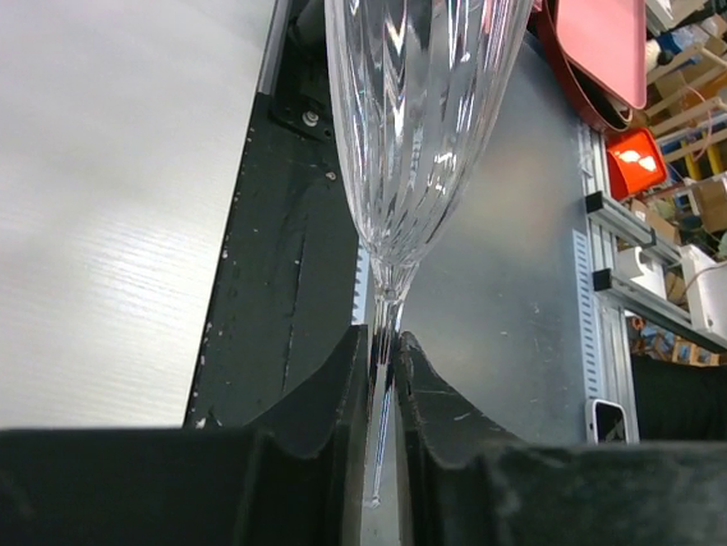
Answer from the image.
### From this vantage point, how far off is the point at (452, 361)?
It's about 18.7 inches away.

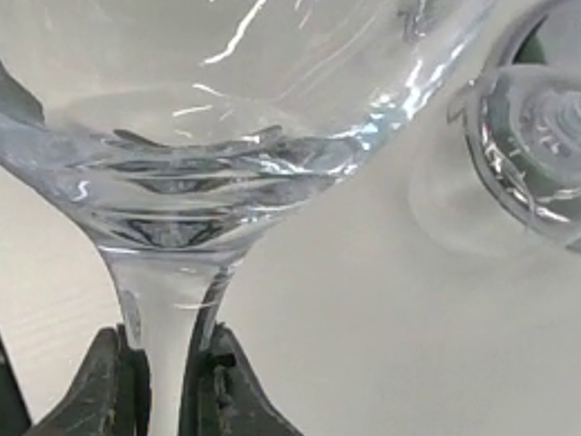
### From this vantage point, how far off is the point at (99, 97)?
It's about 4.6 inches away.

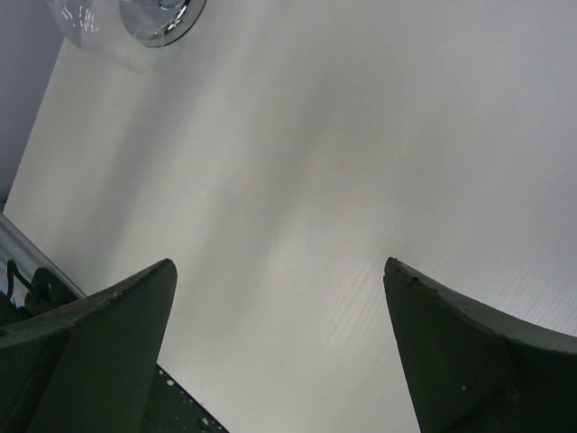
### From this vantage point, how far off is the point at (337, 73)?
It's about 14.4 inches away.

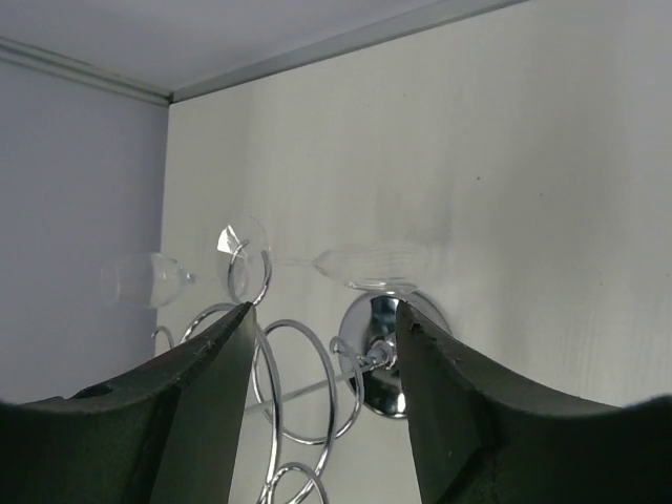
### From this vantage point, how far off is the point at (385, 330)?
It's about 17.9 inches away.

